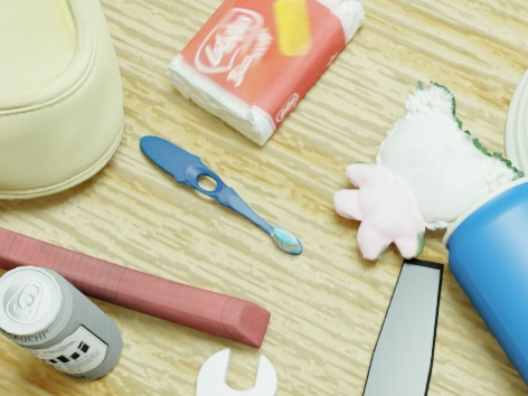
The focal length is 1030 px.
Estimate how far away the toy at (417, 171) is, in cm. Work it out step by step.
Edge pixels: (360, 254), (484, 148)
Physical size ≈ 10.2 cm
Size in the image = √((484 - 360)² + (254 - 148)²) = 163 px
Depth = focal length · physical size / size in the image = 1030 · 10.2 / 163 = 64.5 cm
